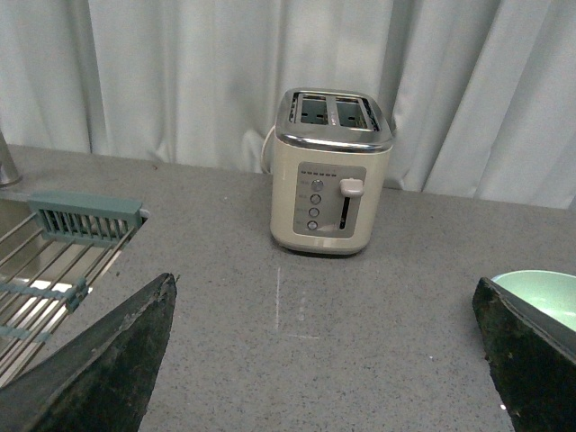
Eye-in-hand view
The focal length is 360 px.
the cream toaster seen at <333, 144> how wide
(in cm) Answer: About 14.1 cm.
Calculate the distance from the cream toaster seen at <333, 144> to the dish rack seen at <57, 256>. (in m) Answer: Roughly 0.483 m in a straight line.
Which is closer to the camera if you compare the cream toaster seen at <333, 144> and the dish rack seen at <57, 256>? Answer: The cream toaster.
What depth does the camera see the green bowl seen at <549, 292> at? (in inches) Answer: The depth is 17.2 in.
